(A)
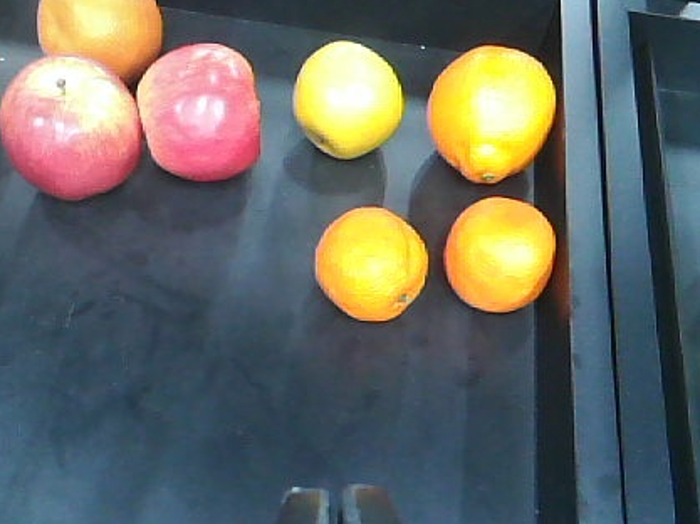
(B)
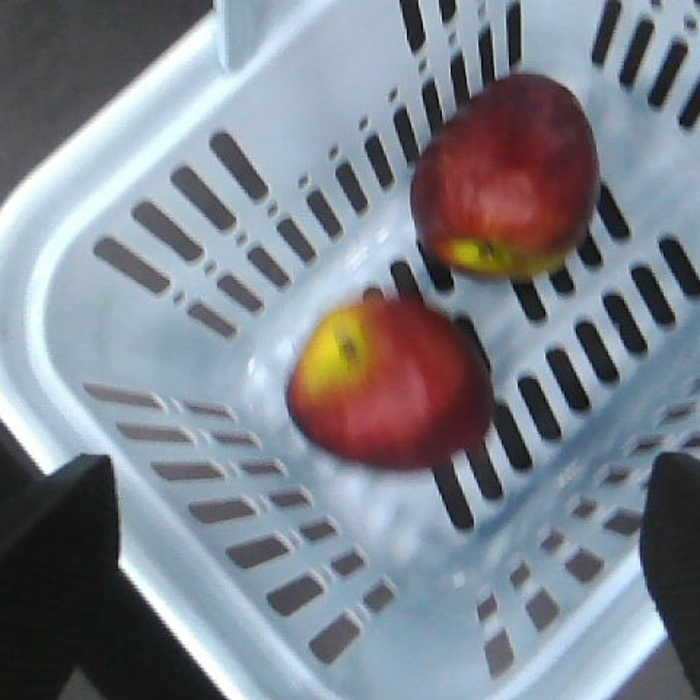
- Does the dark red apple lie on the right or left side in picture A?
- Left.
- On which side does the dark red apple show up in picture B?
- Right.
